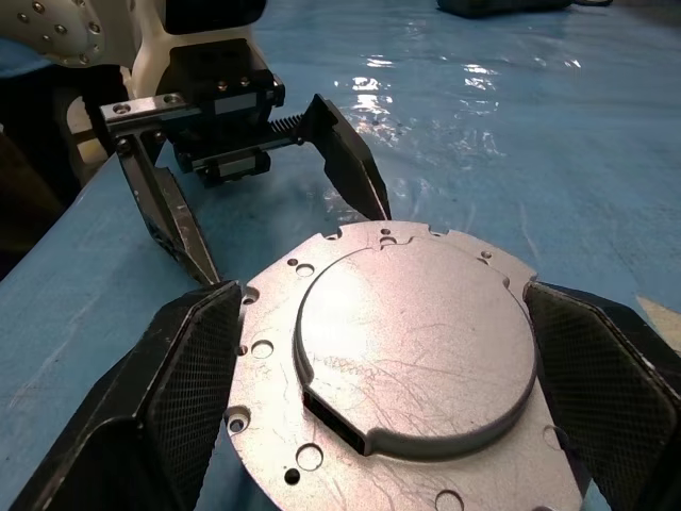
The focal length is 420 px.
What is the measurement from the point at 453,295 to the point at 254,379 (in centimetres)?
4.8

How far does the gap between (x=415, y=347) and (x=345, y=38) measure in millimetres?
493

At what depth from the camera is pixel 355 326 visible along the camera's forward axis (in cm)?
9.1

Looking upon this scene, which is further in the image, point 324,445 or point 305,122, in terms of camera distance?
point 305,122

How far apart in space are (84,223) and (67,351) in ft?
0.290

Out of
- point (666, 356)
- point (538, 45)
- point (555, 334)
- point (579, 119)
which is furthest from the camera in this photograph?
point (538, 45)

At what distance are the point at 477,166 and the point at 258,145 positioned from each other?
14.5 cm

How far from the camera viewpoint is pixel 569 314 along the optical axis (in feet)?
0.270

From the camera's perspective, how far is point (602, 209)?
24.1cm

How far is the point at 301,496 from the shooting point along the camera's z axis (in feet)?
0.231

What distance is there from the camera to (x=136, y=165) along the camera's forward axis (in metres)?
0.162

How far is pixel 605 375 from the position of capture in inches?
2.75

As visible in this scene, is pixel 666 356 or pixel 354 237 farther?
pixel 354 237

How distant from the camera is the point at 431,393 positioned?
7.9 centimetres

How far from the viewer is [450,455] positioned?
75 mm

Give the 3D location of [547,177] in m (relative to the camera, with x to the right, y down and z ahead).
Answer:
(0.135, -0.051, 0.266)

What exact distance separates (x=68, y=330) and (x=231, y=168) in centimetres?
10.1

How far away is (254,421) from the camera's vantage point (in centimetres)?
8.2

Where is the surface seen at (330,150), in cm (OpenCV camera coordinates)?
(-0.2, -5.2, 20.5)

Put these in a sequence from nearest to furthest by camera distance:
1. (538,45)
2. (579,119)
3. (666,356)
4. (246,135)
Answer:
(666,356)
(246,135)
(579,119)
(538,45)

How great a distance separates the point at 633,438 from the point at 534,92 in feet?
1.267

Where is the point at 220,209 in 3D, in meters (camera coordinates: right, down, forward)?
(-0.061, -0.026, 0.225)
